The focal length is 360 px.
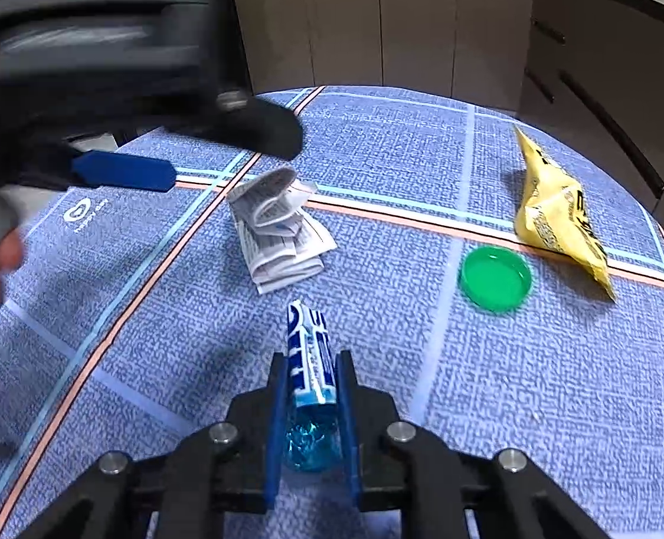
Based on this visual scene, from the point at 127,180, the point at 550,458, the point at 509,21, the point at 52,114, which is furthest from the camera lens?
the point at 509,21

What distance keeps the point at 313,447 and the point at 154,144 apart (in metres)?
0.313

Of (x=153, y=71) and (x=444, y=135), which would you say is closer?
(x=153, y=71)

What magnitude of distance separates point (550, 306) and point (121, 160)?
23.3 cm

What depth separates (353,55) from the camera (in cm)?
137.6

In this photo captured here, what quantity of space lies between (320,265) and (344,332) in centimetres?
3.9

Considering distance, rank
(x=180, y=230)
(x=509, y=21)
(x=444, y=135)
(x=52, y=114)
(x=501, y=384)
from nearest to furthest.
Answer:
(x=52, y=114), (x=501, y=384), (x=180, y=230), (x=444, y=135), (x=509, y=21)

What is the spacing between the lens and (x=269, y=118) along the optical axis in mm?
105

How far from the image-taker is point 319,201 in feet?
0.745

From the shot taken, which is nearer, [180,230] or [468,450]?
[468,450]

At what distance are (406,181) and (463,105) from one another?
148 millimetres

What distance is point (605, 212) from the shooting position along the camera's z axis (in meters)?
0.203

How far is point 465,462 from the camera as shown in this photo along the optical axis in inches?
2.89

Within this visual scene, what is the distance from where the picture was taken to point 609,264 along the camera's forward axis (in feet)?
0.571

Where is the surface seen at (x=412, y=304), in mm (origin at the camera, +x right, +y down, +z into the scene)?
(39, 17, 171)

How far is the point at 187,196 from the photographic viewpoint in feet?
0.801

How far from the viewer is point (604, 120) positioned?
703mm

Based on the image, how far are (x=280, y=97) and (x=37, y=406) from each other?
1.122ft

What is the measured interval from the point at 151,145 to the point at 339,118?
0.179 metres

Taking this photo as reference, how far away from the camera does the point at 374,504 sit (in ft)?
0.218

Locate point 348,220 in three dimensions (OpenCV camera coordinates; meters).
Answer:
(0.010, -0.029, 0.213)

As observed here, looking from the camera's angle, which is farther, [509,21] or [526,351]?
[509,21]

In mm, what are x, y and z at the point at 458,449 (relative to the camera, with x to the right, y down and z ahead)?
(50, 70, 124)
